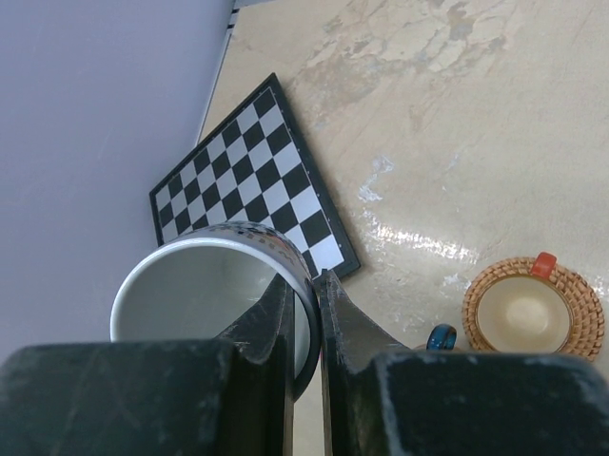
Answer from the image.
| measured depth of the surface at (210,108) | 25 inches. |
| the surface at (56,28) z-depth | 20 inches. |
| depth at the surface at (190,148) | 28 inches. |
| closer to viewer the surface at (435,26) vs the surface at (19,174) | The surface at (435,26). |
